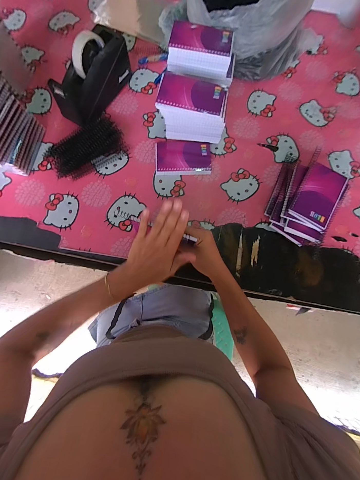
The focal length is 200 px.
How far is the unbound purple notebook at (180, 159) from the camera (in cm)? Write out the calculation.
Opposite edges: (155, 157), (211, 157)
Physical size ≈ 13.4 cm
Apparent size = 211 - 155 = 56 px
Distance = focal length × physical size / apparent size = 200 × 13.4 / 56 = 47.9 cm
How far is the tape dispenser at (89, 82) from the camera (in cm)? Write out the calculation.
Opposite edges: (119, 32), (65, 117)
Physical size ≈ 23.1 cm
Apparent size = √((119 - 65)² + (117 - 32)²) = 101 px
Distance = focal length × physical size / apparent size = 200 × 23.1 / 101 = 45.7 cm
